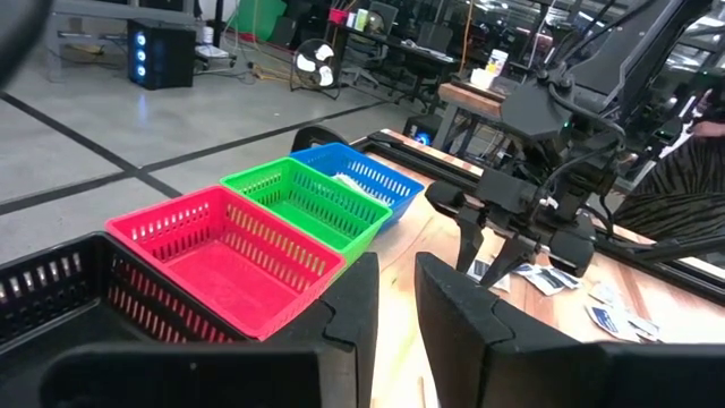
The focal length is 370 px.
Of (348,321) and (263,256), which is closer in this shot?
(348,321)

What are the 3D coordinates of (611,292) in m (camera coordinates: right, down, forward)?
(0.340, 0.118, 0.501)

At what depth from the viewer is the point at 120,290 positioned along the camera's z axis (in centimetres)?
26.4

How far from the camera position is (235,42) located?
508.9cm

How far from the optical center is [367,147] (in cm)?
70.8

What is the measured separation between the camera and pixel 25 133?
201.1cm

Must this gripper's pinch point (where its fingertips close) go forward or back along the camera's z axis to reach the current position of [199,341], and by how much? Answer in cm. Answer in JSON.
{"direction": "forward", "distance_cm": 13.0}

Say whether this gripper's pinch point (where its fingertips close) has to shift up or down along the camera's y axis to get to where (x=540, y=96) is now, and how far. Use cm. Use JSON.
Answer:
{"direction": "up", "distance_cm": 12.3}

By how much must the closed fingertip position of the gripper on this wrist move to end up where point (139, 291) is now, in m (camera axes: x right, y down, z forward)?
(-0.168, 0.040, 0.146)

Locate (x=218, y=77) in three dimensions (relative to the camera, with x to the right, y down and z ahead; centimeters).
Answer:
(-157.1, -139.1, 390.8)

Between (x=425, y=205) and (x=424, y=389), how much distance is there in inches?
13.07

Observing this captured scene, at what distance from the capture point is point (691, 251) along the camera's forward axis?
0.555m

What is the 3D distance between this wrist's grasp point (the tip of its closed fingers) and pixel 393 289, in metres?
0.284

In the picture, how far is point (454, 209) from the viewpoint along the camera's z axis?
43.2 cm

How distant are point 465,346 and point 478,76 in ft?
7.881

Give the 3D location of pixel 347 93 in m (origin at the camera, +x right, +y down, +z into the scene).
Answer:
(-0.231, -1.490, 4.794)

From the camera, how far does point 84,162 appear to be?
1920mm

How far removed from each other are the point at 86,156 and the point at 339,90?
127.54 inches

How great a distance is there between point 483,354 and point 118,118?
3.016 m

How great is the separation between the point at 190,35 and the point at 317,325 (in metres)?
3.775

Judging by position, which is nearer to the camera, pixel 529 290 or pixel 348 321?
pixel 348 321

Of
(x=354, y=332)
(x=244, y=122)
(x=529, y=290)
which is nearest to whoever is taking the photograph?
(x=354, y=332)

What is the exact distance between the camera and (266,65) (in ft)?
15.803

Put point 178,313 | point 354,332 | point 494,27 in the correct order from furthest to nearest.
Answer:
1. point 494,27
2. point 178,313
3. point 354,332

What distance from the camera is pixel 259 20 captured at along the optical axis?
5.416 metres

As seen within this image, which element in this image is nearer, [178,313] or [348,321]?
[348,321]

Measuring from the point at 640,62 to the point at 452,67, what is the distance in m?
4.167
